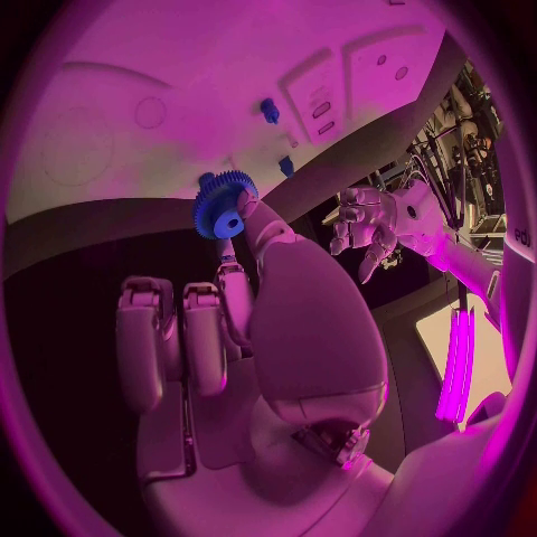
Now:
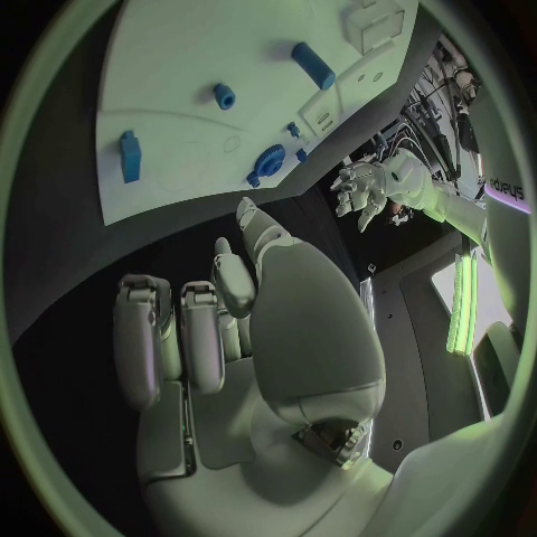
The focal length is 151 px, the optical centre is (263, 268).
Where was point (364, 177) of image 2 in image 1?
[370, 206]
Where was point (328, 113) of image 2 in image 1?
[329, 104]
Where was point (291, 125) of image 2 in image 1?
[267, 103]
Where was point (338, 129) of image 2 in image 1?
[339, 144]
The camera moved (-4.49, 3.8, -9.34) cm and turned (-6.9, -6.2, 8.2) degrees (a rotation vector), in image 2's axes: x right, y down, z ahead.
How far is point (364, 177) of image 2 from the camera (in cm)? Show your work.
Same point in image 1: (370, 206)
Lens distortion: too large to triangulate
Depth ≈ 24.9 cm
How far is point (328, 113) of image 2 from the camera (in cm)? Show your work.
Same point in image 1: (329, 104)
Lens distortion: too large to triangulate
Depth ≈ 18.5 cm
